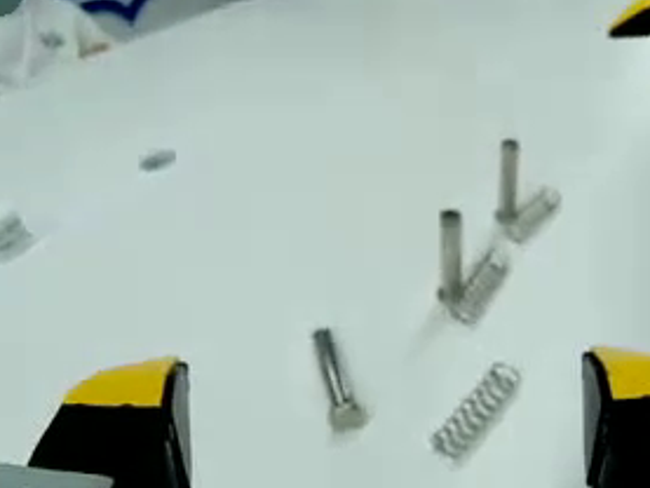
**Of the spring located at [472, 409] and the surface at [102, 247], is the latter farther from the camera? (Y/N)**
Y

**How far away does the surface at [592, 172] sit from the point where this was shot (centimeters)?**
It's 34.8 cm away.

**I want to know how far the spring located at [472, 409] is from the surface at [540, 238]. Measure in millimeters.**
Estimated: 137 mm.

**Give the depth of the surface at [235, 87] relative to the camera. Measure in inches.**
I'd say 23.8 in.

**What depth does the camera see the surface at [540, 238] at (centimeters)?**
Close to 30.4 cm.

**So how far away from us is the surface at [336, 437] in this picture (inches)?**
Depth: 8.7 in.

